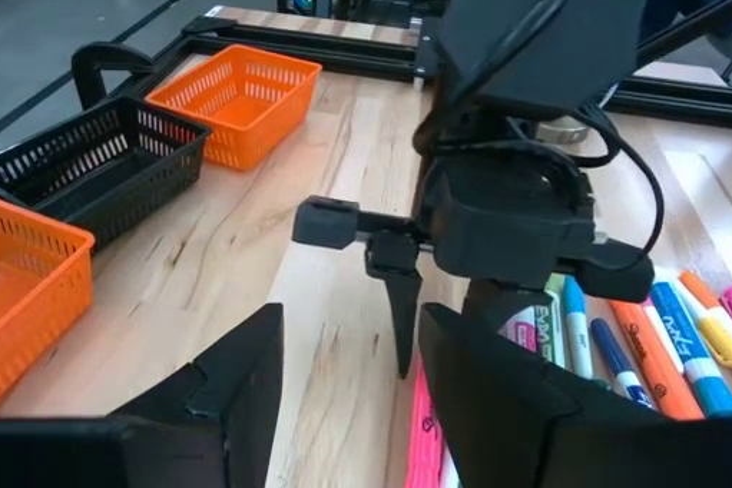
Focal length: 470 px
Question: Please state the horizontal and vertical adjustment that aligns the gripper's axis with the blue marker at column 618, row 358. Reply in plain English.
Answer: The in-plane displacement between the gripper axis and the blue marker at column 618, row 358 amounts to 186 mm right and 115 mm down.

Question: how far do the fingers have to go forward to get to the blue marker at column 618, row 358
Reply in plain English.
Answer: The approach depth from the fingertips to the blue marker at column 618, row 358 is about 159 mm.

